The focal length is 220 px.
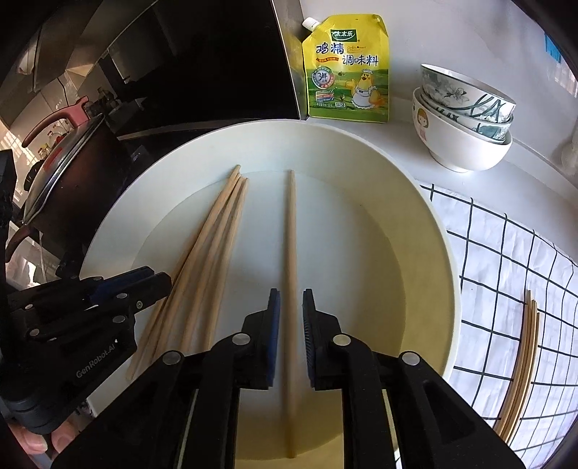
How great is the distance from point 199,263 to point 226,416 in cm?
15.1

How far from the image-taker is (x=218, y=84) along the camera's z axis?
272 millimetres

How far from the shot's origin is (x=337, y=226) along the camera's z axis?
6.85 inches

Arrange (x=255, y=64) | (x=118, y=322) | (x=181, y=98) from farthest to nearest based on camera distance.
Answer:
(x=181, y=98) > (x=255, y=64) > (x=118, y=322)

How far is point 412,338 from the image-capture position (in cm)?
11.1

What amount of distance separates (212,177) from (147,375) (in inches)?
8.26

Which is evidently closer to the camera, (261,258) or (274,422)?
(274,422)

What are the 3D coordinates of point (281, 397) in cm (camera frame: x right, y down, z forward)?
(-0.5, 10.0, 12.1)

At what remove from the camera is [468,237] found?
6.36 inches

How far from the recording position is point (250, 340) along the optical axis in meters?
0.072

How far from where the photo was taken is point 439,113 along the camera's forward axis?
0.505ft

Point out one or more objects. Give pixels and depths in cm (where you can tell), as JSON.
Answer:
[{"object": "yellow seasoning pouch", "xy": [346, 69], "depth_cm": 23.1}, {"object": "checked cloth", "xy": [513, 274]}]

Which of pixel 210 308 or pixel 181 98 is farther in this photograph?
pixel 181 98

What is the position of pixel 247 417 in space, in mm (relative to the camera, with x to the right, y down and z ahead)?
(-29, 117, 116)

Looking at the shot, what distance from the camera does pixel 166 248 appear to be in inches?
7.81

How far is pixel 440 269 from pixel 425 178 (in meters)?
0.172

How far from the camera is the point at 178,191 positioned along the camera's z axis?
0.216 metres

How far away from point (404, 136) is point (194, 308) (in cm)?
32.6
